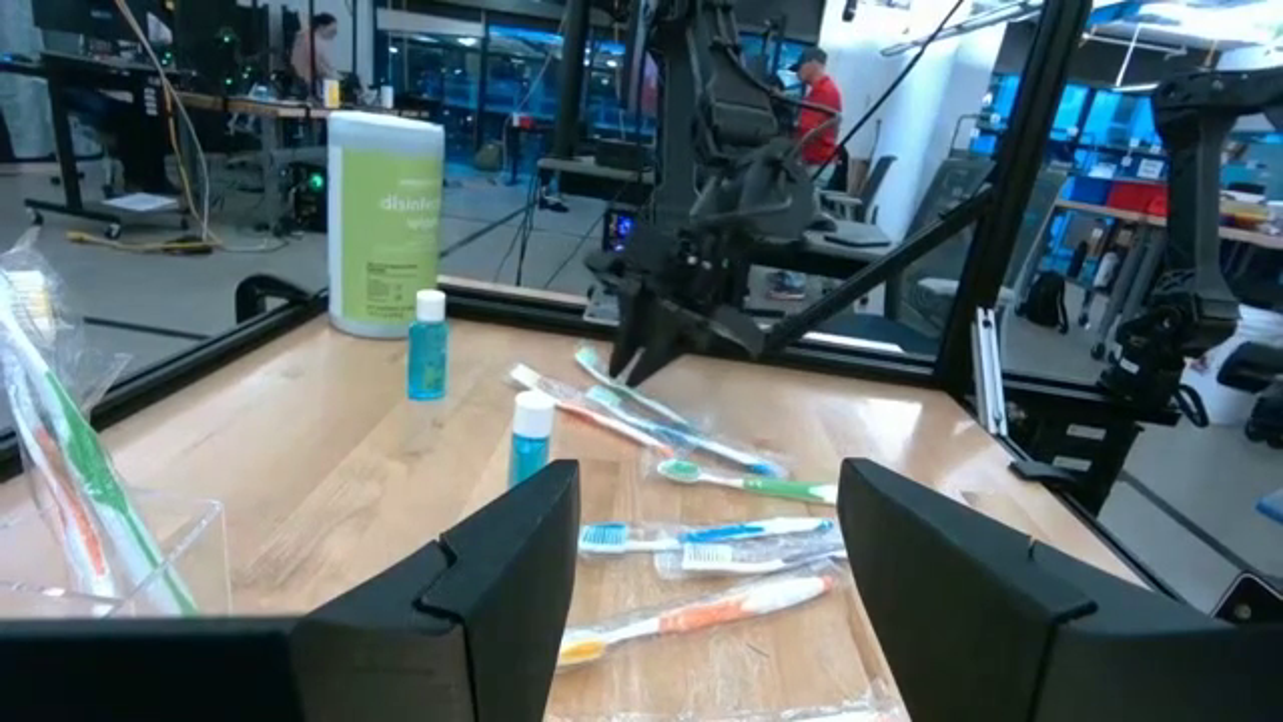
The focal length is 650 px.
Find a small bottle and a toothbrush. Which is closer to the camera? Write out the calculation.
Small bottle: pixel (425, 370), depth ≈ 53.9 cm
Toothbrush: pixel (816, 492), depth ≈ 48.9 cm
Depths: 48.9 < 53.9
Closer: toothbrush
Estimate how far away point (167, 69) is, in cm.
366.8
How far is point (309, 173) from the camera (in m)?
4.441
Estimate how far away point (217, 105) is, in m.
3.926
